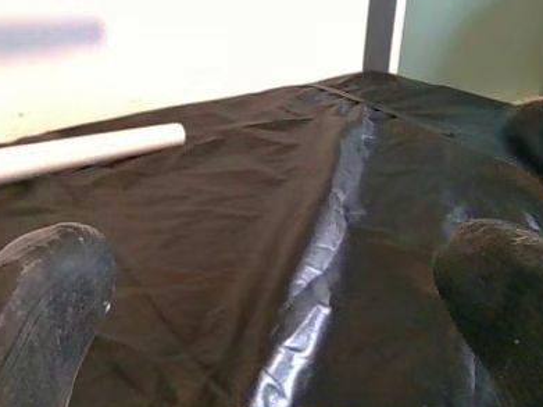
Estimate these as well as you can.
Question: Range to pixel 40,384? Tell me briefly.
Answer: Pixel 40,384 is at a depth of 0.069 meters.

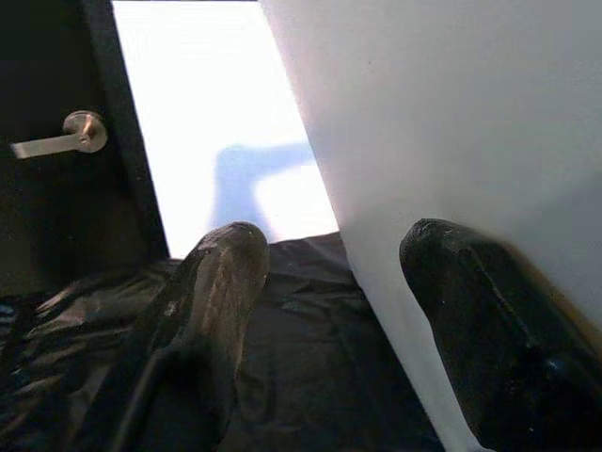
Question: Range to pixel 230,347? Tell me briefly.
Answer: Pixel 230,347 is at a depth of 0.072 meters.

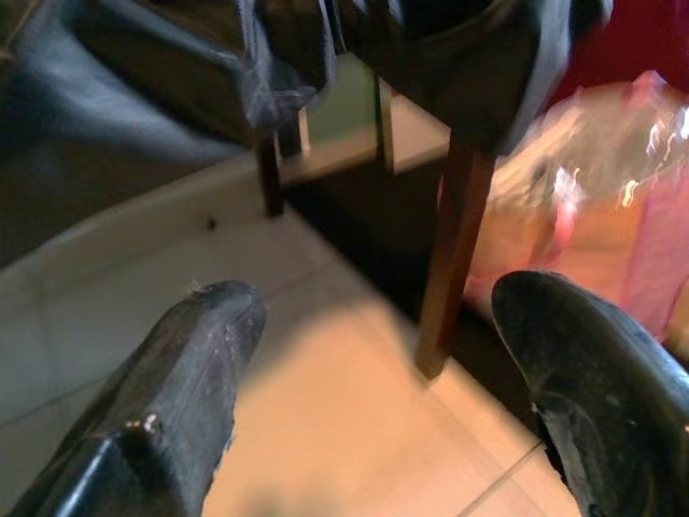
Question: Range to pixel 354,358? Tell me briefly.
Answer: Pixel 354,358 is at a depth of 0.759 meters.

